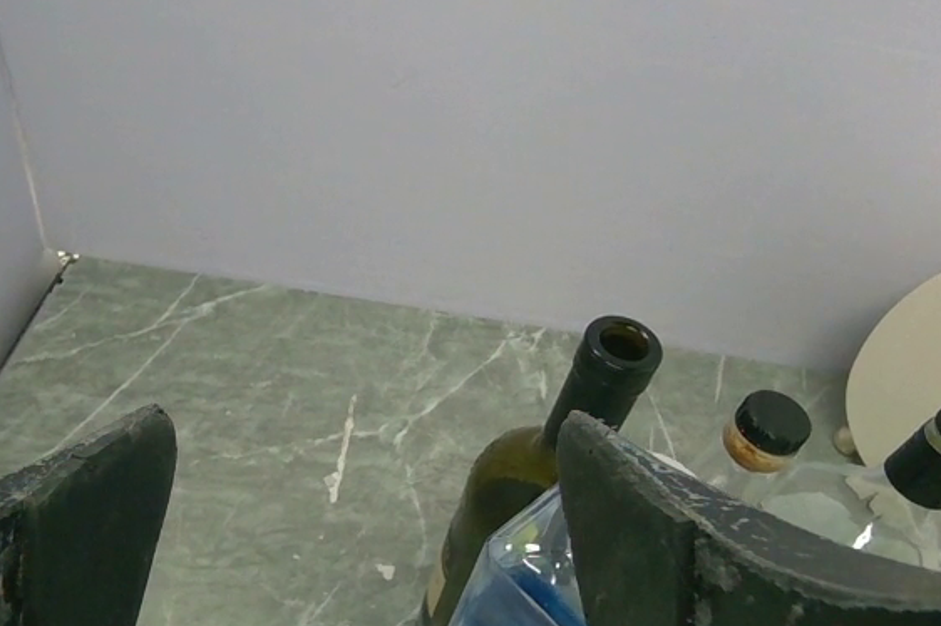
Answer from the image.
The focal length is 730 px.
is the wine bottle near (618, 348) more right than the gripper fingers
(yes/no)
yes

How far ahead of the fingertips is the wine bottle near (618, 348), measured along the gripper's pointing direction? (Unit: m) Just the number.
0.090

